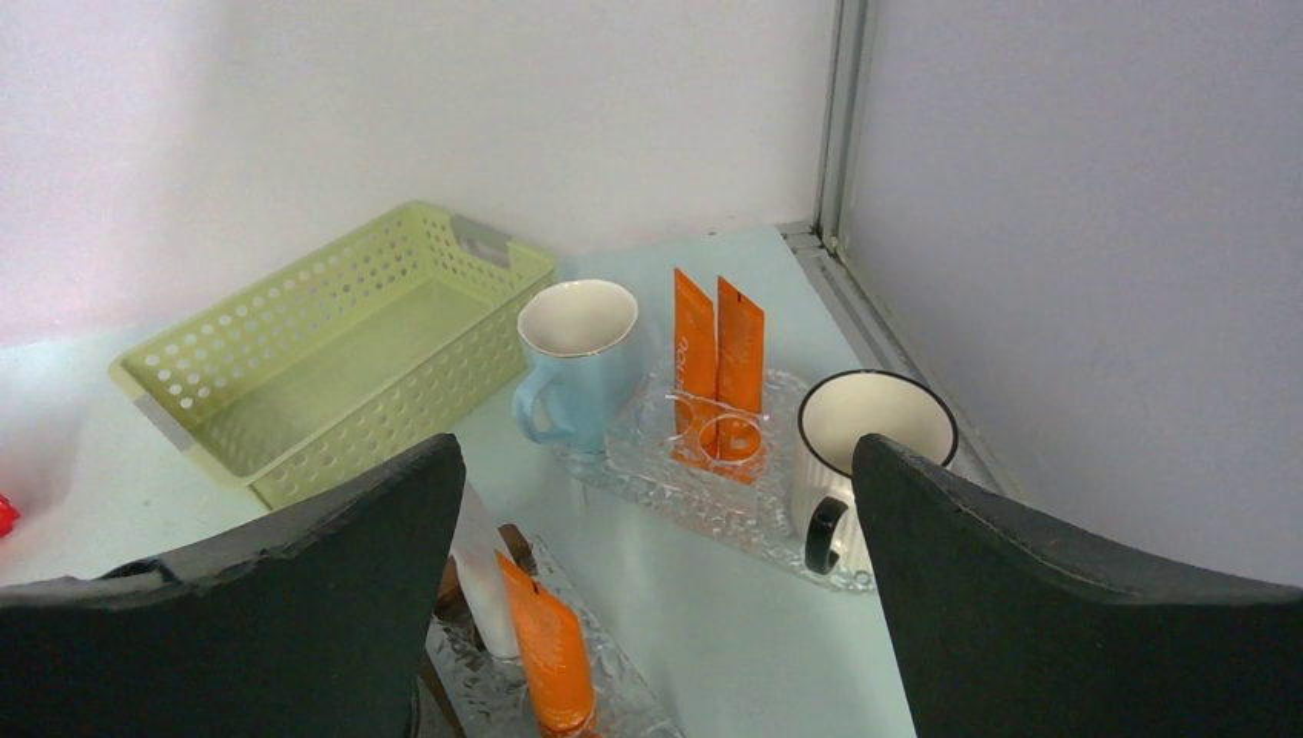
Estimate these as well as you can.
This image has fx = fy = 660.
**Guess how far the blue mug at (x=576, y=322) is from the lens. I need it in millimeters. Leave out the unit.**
476

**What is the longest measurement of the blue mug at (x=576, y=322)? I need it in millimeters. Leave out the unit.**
121

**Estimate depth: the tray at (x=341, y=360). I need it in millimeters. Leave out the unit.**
601

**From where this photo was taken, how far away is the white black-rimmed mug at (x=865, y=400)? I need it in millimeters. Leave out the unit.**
407

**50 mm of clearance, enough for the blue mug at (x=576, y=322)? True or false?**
false

